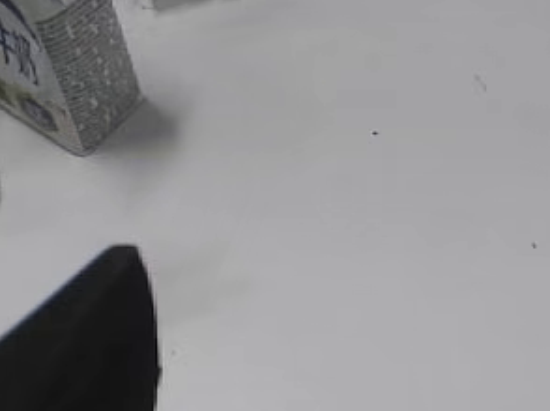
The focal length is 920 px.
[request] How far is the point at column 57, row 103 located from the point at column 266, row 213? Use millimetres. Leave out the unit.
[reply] 104
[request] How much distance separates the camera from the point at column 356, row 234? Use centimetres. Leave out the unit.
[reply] 40
